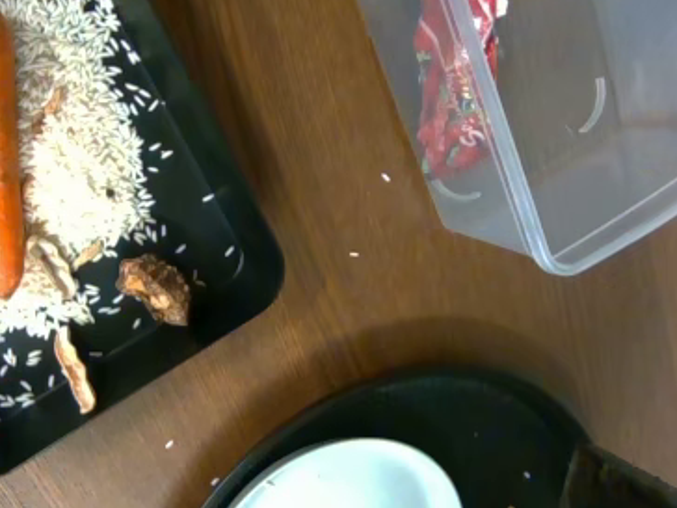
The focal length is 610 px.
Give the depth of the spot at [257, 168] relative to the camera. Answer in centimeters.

33.3 centimeters

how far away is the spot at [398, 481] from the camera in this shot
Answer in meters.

0.404 meters

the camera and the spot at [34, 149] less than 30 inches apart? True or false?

true

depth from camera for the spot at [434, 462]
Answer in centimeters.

41.5 centimeters

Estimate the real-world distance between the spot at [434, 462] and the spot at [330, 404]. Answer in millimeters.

102 millimeters

